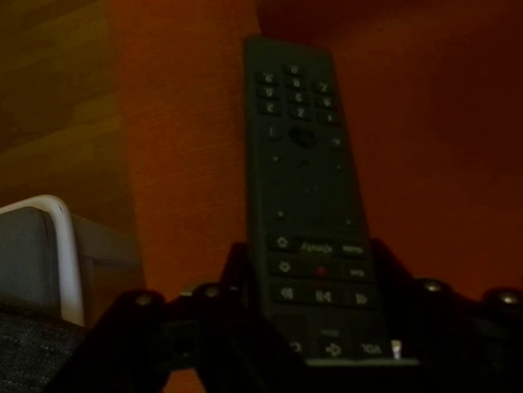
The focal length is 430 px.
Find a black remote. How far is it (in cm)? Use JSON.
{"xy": [310, 250], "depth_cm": 14.8}
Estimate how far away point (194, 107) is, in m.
0.234
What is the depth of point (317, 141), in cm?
17.6
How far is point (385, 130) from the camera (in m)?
0.412
